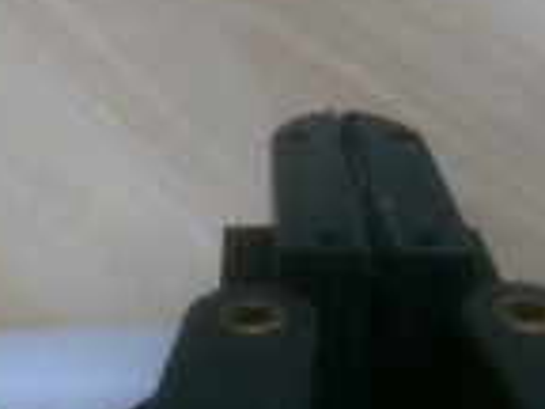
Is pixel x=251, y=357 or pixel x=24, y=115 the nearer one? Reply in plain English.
Pixel x=251, y=357 is the nearer one.
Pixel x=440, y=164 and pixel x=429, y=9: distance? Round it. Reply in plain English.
I get 4 cm.
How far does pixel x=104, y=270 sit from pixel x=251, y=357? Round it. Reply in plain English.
8 cm or so.
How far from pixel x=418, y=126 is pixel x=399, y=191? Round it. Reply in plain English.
Just about 7 cm.
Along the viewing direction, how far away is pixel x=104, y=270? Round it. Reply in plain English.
Looks like 14 cm.
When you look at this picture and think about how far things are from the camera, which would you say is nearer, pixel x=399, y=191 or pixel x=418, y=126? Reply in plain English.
The closer one is pixel x=399, y=191.
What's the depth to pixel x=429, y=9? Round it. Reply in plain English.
Somewhere near 17 cm.
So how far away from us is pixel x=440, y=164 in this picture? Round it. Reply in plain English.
16 cm.
